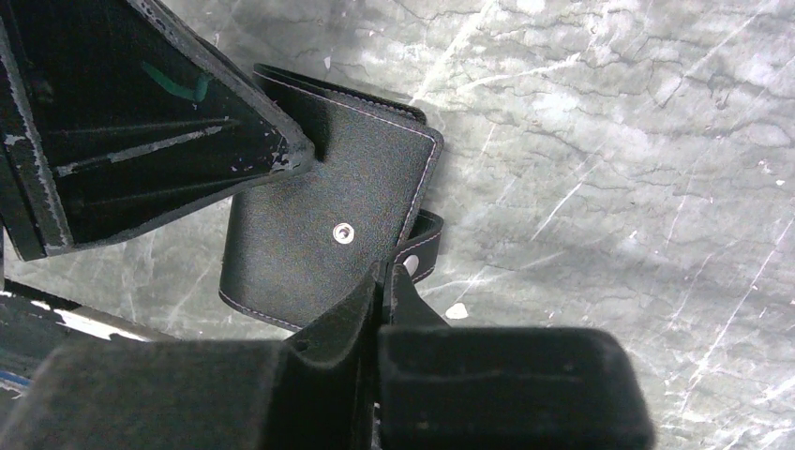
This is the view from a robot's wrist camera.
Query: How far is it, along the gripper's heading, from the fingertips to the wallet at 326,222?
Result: ~26 millimetres
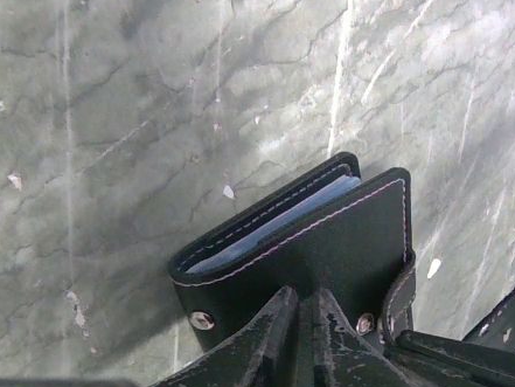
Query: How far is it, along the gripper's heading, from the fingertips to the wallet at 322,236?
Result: ~13 millimetres
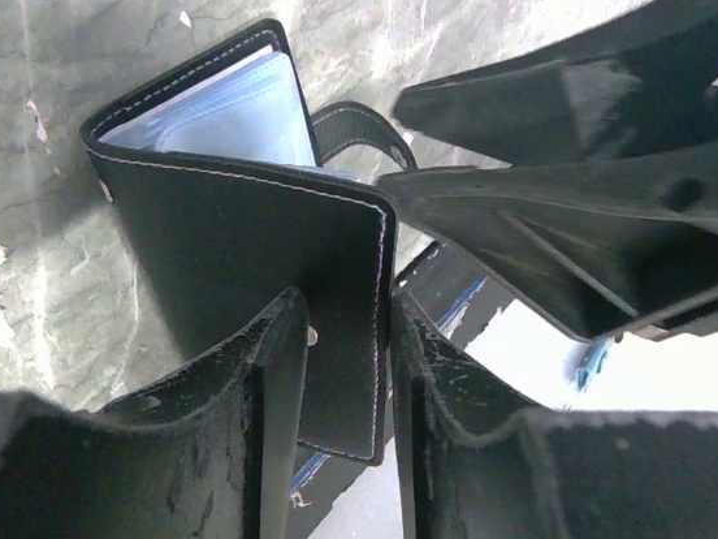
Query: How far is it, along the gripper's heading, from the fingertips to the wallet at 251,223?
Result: ~8 millimetres
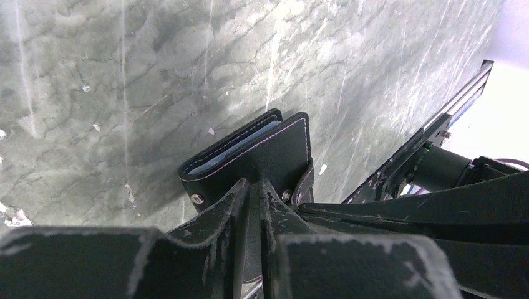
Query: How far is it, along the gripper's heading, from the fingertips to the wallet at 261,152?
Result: ~12 millimetres
